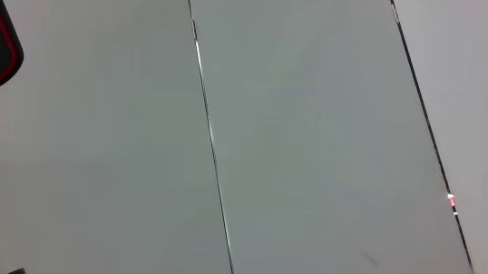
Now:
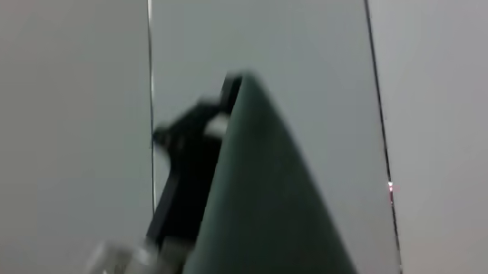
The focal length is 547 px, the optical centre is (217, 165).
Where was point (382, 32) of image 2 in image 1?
[427, 76]
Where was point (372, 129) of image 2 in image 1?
[433, 170]
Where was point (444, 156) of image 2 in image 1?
out of view
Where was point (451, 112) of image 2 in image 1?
out of view
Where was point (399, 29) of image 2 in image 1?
[444, 72]
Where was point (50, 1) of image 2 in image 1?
[118, 102]
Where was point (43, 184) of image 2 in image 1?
[135, 269]
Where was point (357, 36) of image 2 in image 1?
[403, 83]
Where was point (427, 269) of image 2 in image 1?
out of view
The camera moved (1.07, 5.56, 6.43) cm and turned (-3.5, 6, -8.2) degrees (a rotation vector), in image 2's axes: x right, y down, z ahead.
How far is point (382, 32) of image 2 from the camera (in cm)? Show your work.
In image 1: (427, 76)
Lens distortion: small
Without the rotation = (427, 76) rotated by (3.5, -6, 8.2) degrees = (378, 71)
Disparity in y = 71 - 32 = 39 px
Pixels from centre = 71 - 165 = -94 px
Depth = (focal length * move down - pixels from centre * move ahead) / disparity = (547 * 5.56 - (-94) * 6.43) / 39 = (3041.32 - (-604.42)) / 39 = 3645.74 / 39 = 93.5 cm
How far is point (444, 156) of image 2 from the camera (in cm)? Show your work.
In image 1: out of view, so can't triangulate
Estimated depth ~ 79.5 cm
